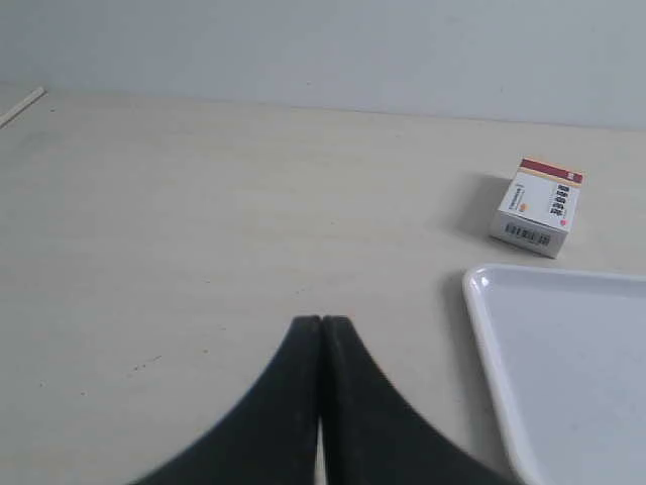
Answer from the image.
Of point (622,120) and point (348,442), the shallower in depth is point (348,442).
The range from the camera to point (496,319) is thirty-seven centimetres.
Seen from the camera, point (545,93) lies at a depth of sixty-five centimetres.
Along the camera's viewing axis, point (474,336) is thirty-five centimetres out.
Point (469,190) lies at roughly fifty-two centimetres from the camera.
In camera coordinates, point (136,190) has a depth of forty-seven centimetres.
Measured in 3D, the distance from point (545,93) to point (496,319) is forty centimetres.
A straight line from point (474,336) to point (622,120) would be forty-eight centimetres long.
